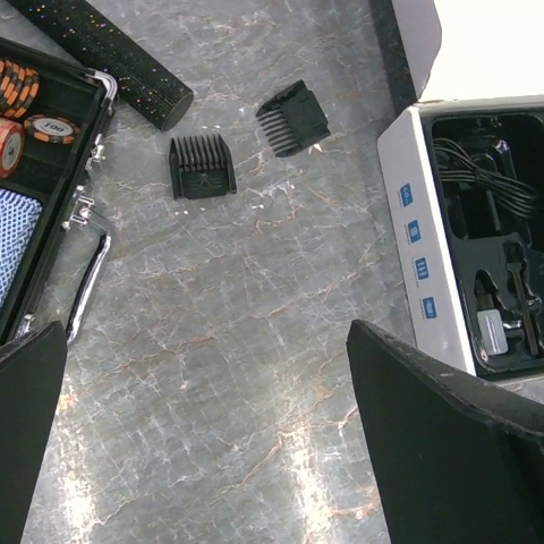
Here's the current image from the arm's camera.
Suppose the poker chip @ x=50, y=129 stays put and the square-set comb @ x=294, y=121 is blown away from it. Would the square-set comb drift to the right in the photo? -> yes
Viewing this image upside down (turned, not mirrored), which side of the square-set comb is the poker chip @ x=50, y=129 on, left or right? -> right
